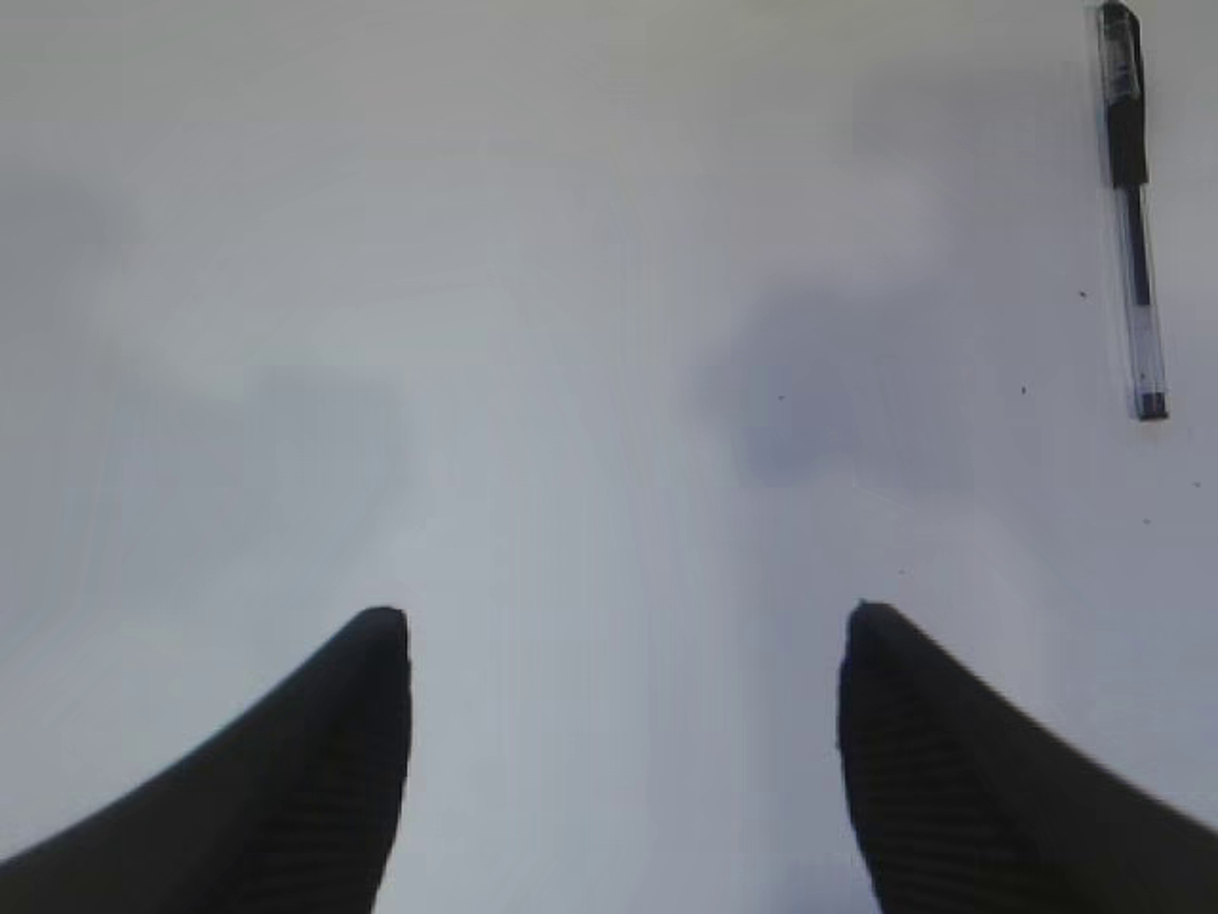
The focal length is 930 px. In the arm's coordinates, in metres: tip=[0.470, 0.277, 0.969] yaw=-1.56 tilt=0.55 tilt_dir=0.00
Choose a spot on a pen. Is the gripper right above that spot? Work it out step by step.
Pen: pixel (1135, 248)
Going straight down, the gripper lands at: (611, 628)
Error right in the image ~ 0.180 m
Error up in the image ~ 0.133 m
Image right, in the arm's axes = (cos(yaw), sin(yaw)) = (cos(-1.56), sin(-1.56)) = (0.011, -1.000)
Image up, in the arm's axes = (-sin(yaw), cos(yaw)) = (1.000, 0.011)
Move = error right * image right + error up * image up = 0.180 * (0.011, -1.000) + 0.133 * (1.000, 0.011) = (0.135, -0.179) m
New position = tip + move = (0.470, 0.277) + (0.135, -0.179) = (0.605, 0.098) m
Length of the move = sqrt(0.135**2 + (-0.179)**2) = 0.224 m
Lined up (within 0.02 m)? 0.224 >= 0.02, so no
